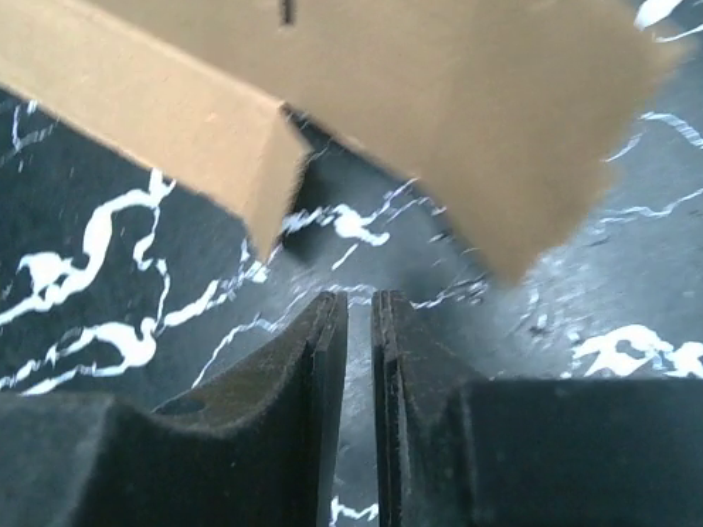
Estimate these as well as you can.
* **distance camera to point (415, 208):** 206 millimeters.
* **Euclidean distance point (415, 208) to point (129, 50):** 130 millimeters.
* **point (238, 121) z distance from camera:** 215 millimeters.
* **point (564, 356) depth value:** 194 millimeters.
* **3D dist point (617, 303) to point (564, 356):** 26 millimeters.
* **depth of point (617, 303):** 191 millimeters.
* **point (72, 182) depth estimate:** 234 millimeters.
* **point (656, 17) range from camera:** 189 millimeters.
